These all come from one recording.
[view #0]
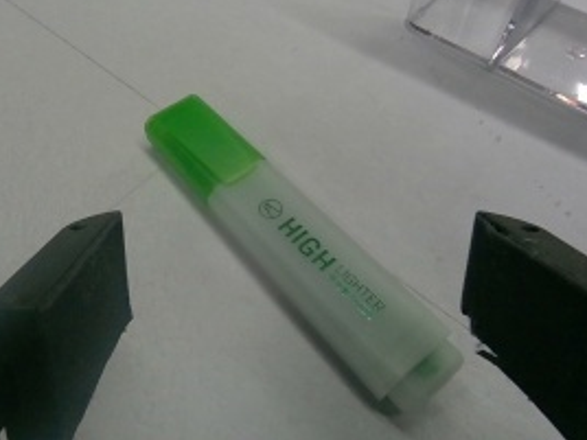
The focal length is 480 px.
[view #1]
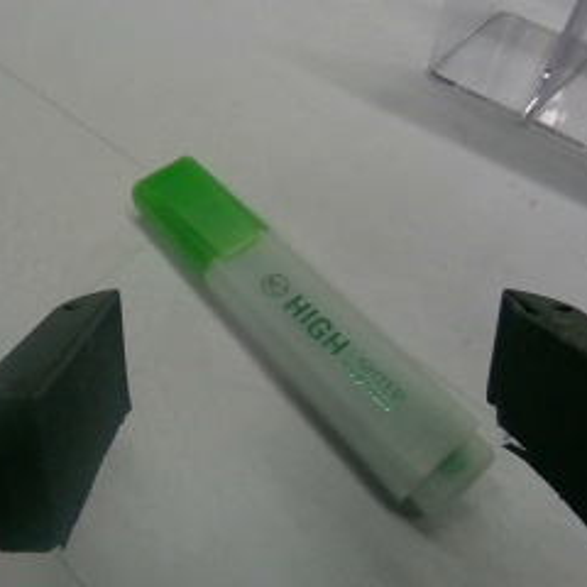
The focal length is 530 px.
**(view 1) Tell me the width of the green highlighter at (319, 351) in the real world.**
2.5 centimetres.

